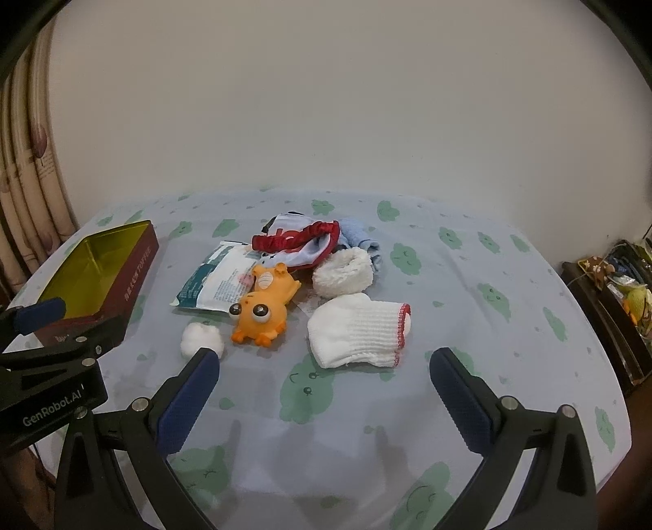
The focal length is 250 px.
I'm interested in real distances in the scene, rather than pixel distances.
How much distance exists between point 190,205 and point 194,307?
13.30 inches

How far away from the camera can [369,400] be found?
7.36 inches

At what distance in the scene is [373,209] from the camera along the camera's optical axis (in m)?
0.448

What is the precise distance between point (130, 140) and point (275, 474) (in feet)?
2.334

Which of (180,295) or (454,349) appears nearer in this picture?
(454,349)

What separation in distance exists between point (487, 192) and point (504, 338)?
0.377m

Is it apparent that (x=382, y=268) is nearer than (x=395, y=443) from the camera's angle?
No

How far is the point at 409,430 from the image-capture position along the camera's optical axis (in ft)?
0.537

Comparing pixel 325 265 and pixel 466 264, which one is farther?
pixel 466 264

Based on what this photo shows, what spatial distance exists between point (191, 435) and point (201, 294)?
148 millimetres

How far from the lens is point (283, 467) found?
143mm

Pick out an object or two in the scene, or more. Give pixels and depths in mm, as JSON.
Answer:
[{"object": "orange frog toy", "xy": [265, 308], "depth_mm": 210}, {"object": "fluffy white roll", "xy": [342, 271], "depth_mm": 238}, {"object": "white knitted sock", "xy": [359, 332], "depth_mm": 203}, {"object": "small white cotton ball", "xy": [202, 341], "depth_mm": 197}, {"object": "light blue garment", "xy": [354, 234], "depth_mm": 286}]

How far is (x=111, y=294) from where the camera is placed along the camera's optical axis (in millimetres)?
212

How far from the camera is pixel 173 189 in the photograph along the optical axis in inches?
20.09

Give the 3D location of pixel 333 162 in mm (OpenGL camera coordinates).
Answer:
(18, 227, -463)

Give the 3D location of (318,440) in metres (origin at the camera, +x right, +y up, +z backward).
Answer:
(-0.005, -0.123, -0.161)

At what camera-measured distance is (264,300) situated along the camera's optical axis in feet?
0.715

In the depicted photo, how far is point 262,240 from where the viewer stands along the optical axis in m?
0.288
